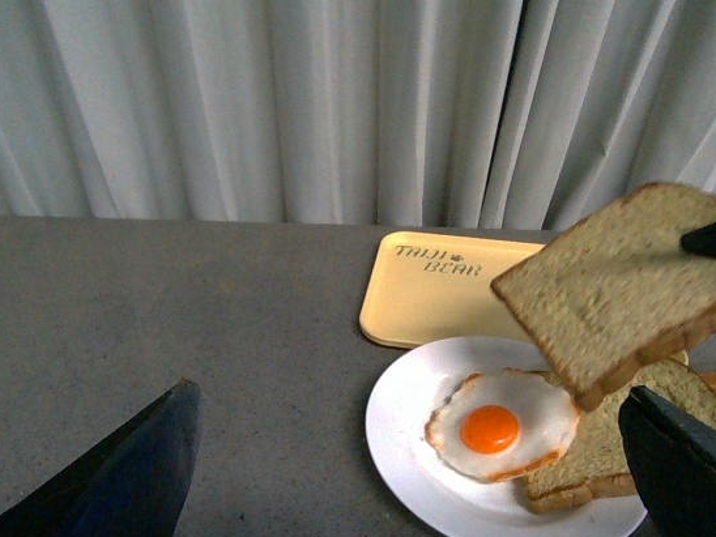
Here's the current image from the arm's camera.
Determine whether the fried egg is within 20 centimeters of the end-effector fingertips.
no

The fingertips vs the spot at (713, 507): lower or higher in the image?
higher

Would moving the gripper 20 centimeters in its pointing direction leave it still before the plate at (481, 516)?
no

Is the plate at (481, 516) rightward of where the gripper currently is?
yes

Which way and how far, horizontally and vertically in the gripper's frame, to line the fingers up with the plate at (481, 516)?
right 7.0 centimeters, down 22.6 centimeters

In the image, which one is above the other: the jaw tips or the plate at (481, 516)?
the jaw tips

